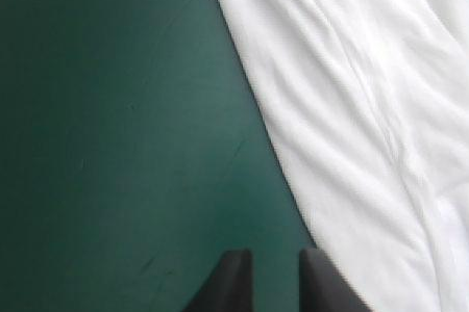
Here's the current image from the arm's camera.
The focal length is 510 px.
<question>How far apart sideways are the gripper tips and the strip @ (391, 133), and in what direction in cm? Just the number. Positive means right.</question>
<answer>+7.3</answer>
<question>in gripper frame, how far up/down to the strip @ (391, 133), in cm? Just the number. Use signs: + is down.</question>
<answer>+2.4</answer>
